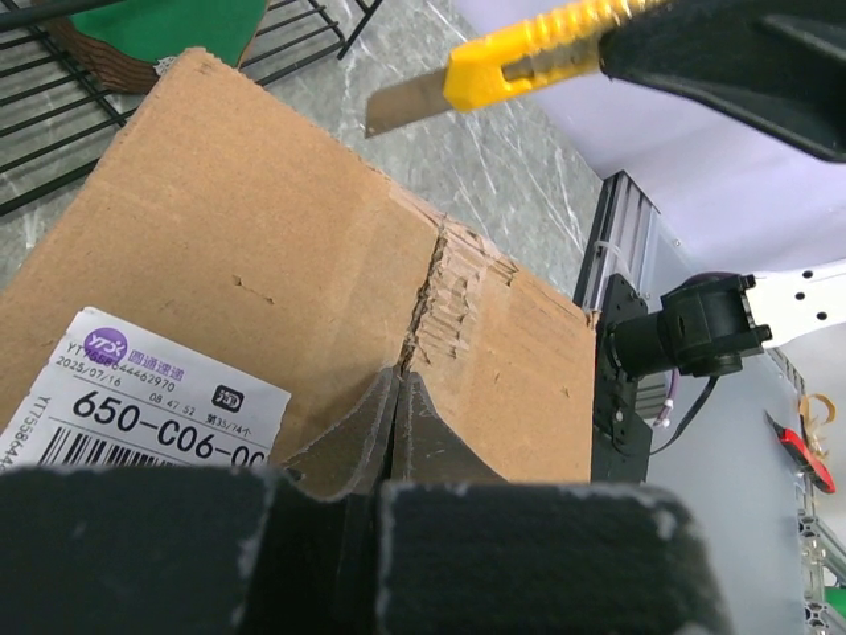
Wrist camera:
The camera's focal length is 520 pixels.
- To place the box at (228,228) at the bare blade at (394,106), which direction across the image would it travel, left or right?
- Right.
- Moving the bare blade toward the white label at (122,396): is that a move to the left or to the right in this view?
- Left.
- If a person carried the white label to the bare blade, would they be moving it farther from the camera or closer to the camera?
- Farther.
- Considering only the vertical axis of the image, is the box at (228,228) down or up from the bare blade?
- Down.
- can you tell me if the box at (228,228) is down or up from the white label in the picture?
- Up.
